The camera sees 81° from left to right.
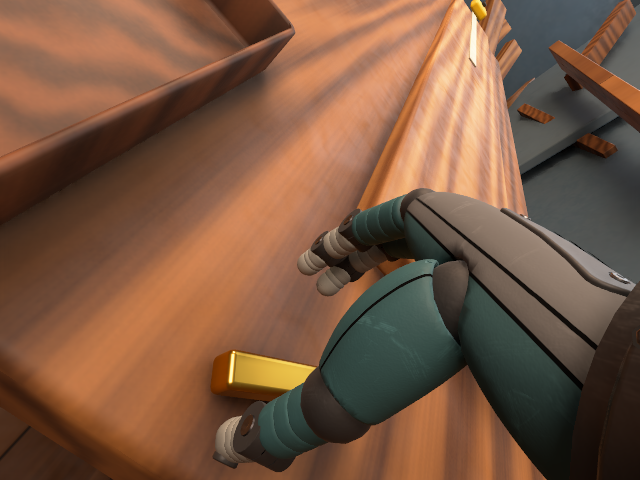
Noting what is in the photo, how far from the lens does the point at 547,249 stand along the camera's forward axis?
0.227ft

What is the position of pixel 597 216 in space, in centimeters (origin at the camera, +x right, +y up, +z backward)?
(92.6, 7.8, -125.6)

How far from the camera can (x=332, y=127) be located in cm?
32.6

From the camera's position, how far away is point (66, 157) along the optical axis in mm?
124

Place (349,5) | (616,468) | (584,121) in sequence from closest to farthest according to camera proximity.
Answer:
(616,468) < (349,5) < (584,121)

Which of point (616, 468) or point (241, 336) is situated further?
point (241, 336)

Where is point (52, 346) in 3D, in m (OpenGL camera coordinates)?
(-0.088, -0.035, -0.124)

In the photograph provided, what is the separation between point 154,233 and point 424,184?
9.42 inches

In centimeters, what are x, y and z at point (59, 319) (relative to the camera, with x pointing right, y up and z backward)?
(-8.9, -2.7, -12.9)

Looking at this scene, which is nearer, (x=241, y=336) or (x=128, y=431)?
(x=128, y=431)

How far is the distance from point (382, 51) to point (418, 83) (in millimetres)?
68

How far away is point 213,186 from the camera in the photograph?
0.666ft

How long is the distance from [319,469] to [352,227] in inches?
4.48

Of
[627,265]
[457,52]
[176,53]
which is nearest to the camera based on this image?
[176,53]

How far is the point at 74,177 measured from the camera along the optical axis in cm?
14.6

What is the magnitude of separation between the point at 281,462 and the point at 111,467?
0.271 feet

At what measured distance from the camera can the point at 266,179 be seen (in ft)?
0.77

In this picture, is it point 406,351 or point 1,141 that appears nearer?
point 406,351

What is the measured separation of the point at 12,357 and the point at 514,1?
348.1 centimetres

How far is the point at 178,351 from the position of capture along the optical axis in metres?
0.15

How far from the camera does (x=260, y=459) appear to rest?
0.333 feet

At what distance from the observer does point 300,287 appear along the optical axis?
215mm

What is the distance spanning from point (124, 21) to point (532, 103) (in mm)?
2327
